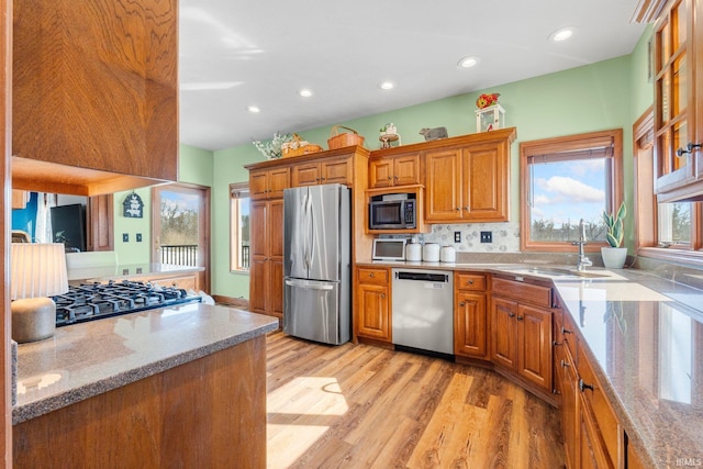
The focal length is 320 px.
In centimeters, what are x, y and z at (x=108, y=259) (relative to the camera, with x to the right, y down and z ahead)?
(-237, 25, 310)

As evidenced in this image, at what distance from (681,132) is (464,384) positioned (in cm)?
202

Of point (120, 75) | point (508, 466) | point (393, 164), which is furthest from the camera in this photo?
point (393, 164)

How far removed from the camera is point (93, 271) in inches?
97.5

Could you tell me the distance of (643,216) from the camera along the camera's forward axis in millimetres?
2471

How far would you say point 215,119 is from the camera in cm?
396

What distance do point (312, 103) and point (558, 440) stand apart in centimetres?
354

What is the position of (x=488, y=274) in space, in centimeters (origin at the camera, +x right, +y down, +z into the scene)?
(116, 33, 269)

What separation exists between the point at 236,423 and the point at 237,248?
4520 mm

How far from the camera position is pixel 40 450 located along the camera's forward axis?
0.65 meters

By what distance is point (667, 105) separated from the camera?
1.32 m

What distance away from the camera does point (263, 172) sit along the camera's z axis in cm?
410

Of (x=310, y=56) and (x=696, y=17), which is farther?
(x=310, y=56)

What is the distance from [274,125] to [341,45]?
2.01 metres

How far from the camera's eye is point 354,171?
3.37 meters

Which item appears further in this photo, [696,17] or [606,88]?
[606,88]

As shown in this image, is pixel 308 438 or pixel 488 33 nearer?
pixel 308 438

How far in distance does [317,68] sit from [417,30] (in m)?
0.92

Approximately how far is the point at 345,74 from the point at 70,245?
3.78 m

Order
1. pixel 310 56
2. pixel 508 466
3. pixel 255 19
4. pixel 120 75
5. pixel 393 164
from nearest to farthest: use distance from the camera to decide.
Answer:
1. pixel 120 75
2. pixel 508 466
3. pixel 255 19
4. pixel 310 56
5. pixel 393 164

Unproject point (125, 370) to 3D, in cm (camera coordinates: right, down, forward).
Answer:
(-53, 32, 74)

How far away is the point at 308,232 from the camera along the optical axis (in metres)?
3.44

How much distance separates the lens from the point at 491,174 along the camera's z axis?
293 centimetres
